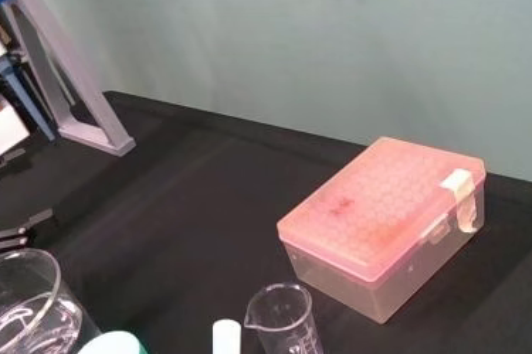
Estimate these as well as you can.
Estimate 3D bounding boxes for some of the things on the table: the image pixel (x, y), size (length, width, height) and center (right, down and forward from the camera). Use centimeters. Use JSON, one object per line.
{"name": "pink plastic box", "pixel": [372, 235], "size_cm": [11.7, 7.9, 5.6], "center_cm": [8.0, 3.7, 39.5]}

